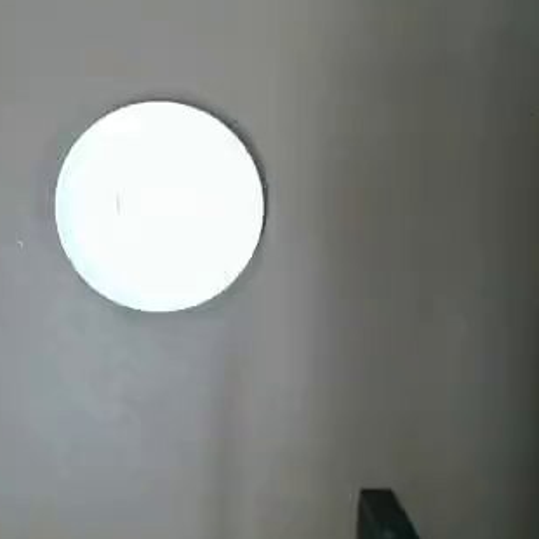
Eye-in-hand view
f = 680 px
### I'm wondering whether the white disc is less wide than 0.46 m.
yes

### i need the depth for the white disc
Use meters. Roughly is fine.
0.61

